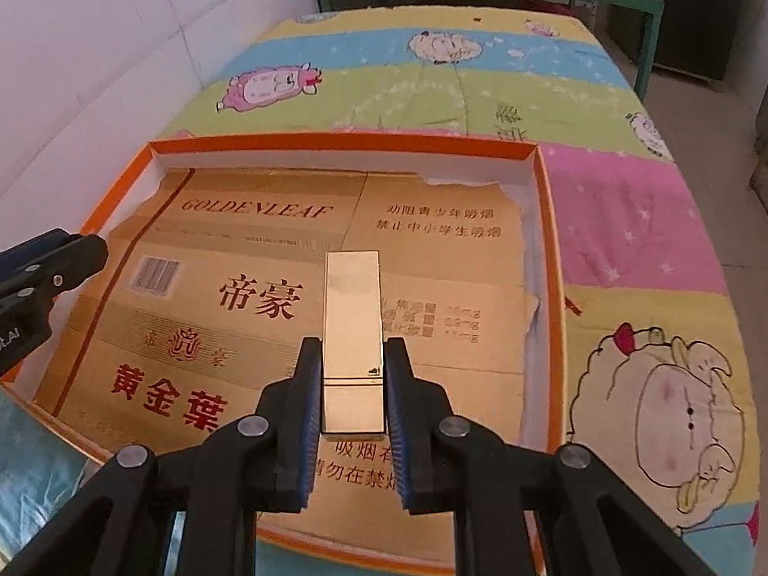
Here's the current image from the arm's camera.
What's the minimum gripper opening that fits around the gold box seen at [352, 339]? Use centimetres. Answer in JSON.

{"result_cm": 1.8}

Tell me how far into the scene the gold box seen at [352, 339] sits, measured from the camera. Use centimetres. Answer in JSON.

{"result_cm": 11.7}

